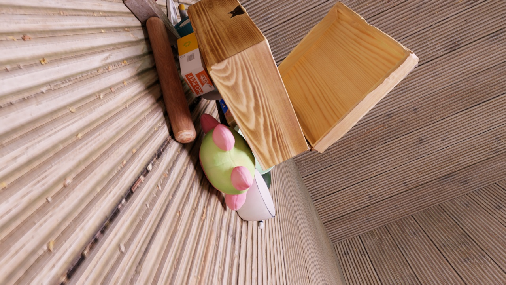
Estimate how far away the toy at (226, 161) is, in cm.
68.7
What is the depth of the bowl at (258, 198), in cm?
78.6
